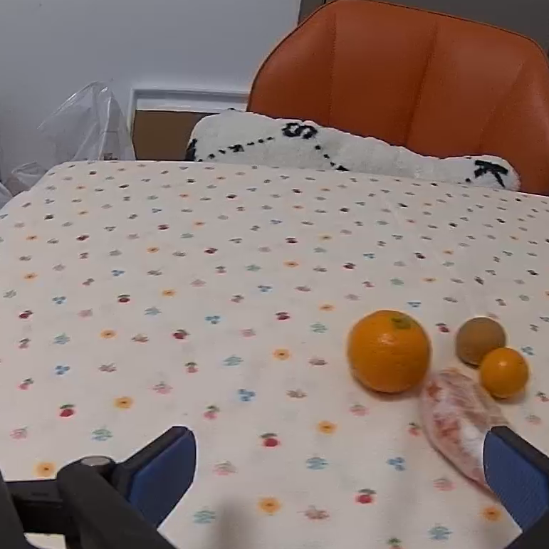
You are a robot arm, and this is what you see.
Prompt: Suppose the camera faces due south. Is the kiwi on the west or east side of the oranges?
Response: west

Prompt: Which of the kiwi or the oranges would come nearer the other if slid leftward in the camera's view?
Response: the kiwi

